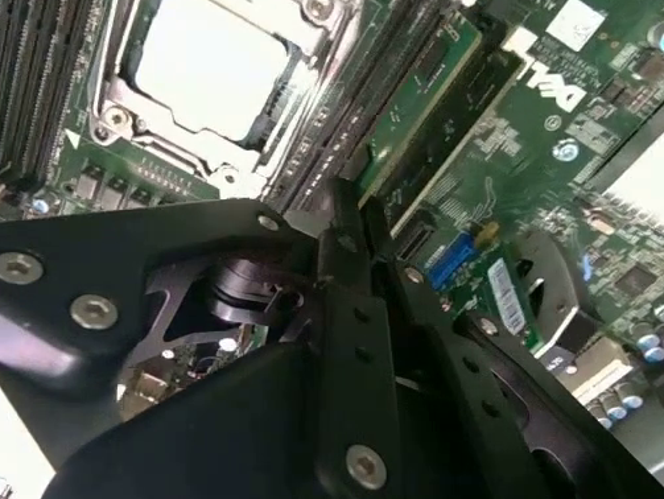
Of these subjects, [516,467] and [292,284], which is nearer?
[516,467]

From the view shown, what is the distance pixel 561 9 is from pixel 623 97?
0.119 feet

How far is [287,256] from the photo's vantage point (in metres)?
0.120

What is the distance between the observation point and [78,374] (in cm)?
6.8

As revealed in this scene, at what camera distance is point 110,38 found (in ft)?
0.563

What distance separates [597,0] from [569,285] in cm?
8.7

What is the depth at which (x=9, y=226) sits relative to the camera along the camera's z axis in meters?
0.078

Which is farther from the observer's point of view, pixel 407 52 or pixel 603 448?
pixel 407 52

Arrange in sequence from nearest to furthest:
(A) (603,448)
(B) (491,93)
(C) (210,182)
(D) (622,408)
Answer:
(A) (603,448), (B) (491,93), (C) (210,182), (D) (622,408)

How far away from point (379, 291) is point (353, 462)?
0.216ft

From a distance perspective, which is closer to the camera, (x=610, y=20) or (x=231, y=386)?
(x=231, y=386)

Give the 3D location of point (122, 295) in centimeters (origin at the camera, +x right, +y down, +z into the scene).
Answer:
(-3.2, 0.7, 7.8)

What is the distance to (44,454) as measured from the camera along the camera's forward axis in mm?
64

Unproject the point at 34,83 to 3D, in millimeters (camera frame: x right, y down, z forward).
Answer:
(-107, -60, 182)

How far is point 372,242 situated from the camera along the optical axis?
142mm

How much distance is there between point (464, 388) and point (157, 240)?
0.193 feet

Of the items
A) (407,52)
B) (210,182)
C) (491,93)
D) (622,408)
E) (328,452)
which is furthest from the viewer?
(622,408)

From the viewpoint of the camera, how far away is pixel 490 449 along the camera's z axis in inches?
3.08

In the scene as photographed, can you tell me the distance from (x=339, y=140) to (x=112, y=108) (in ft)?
0.269

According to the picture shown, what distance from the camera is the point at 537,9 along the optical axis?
0.528 feet

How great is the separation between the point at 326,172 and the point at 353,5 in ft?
0.192

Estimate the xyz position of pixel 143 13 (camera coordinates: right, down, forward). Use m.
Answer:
(-0.061, -0.077, 0.165)

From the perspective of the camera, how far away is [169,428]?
67 mm
